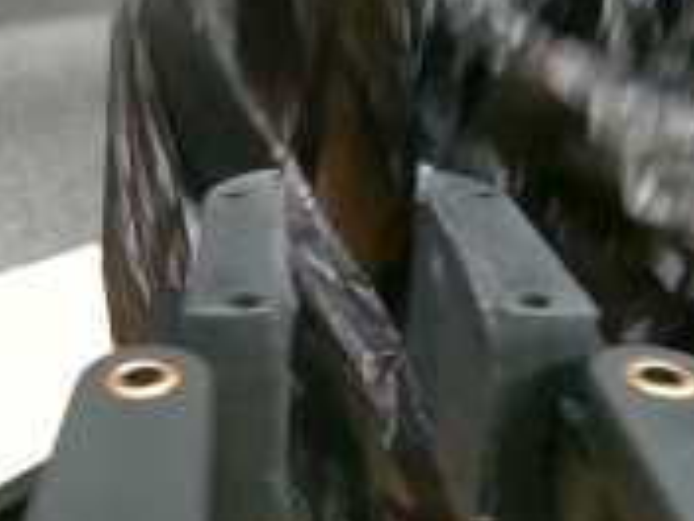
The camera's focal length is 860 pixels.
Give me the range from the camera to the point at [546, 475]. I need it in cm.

Its depth is about 8 cm.

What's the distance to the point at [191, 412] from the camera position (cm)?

Its depth is about 7 cm.

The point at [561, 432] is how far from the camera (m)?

0.07 m.

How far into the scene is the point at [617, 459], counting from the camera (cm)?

I'd say 6 cm.

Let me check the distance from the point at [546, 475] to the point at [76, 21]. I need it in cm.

They're about 166 cm apart.

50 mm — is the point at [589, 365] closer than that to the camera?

no

